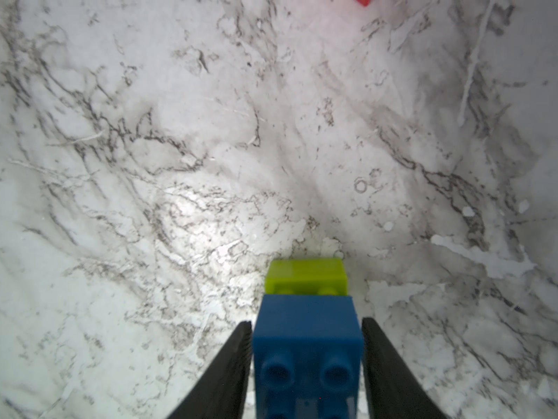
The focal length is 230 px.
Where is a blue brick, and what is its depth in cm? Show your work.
Pixel: (307, 335)
Opposite edges: (254, 356), (361, 356)
Apparent span = 361 - 254 = 107 px
Actual span ≈ 3.1 cm
Depth = focal length * actual span / apparent span = 230 * 3.1 / 107 = 6.7 cm
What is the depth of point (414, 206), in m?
0.104
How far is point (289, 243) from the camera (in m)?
0.107
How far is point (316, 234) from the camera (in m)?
0.107
